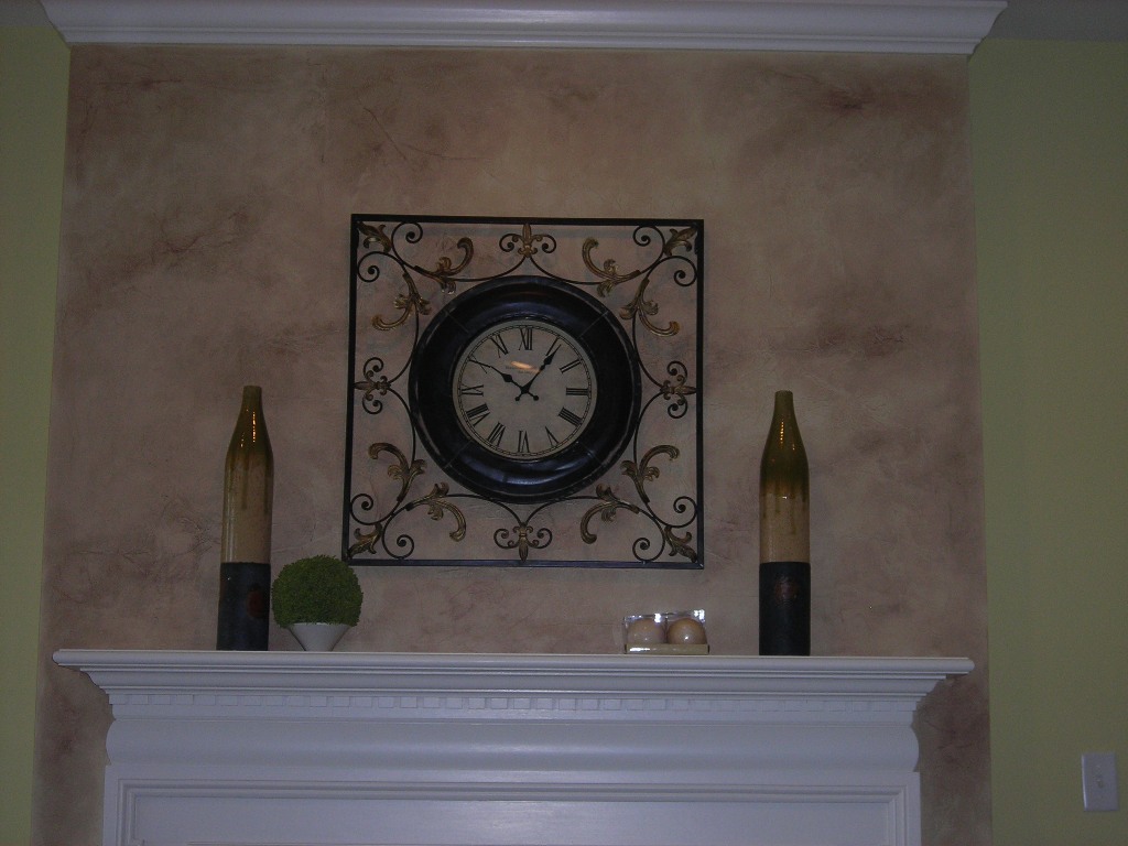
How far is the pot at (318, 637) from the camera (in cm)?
403.4
